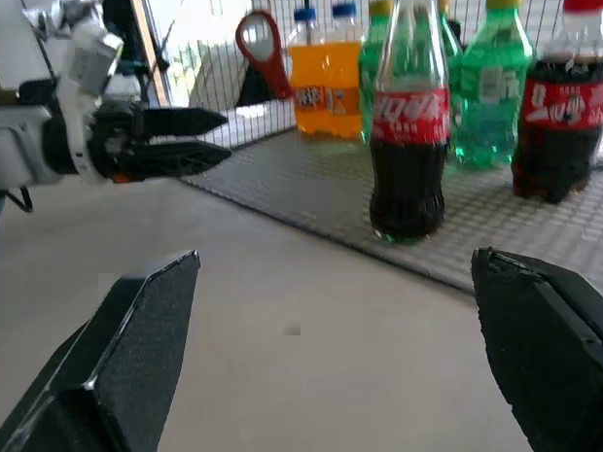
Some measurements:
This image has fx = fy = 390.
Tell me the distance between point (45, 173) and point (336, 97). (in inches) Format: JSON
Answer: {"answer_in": 13.1}
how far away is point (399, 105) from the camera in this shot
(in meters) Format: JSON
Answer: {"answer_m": 0.259}
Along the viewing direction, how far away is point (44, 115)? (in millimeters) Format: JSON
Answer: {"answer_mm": 310}
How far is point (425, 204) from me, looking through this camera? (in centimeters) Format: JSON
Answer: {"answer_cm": 27.7}
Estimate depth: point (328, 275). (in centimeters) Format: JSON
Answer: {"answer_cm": 27.0}
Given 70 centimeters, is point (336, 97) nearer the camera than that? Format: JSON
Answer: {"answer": true}
